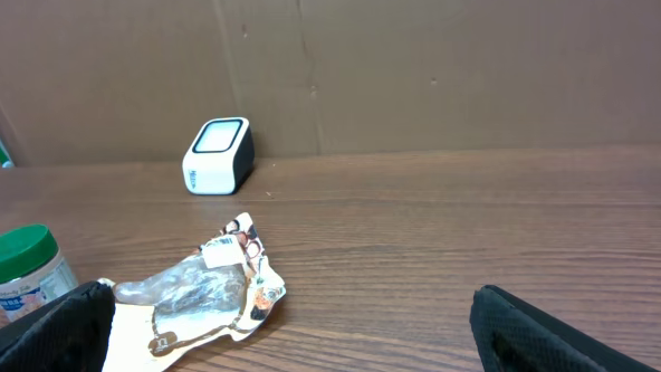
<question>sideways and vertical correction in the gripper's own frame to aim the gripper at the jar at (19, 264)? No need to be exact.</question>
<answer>left: 11 inches and down: 6 inches</answer>
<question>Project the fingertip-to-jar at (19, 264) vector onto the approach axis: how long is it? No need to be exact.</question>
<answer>approximately 8 inches</answer>
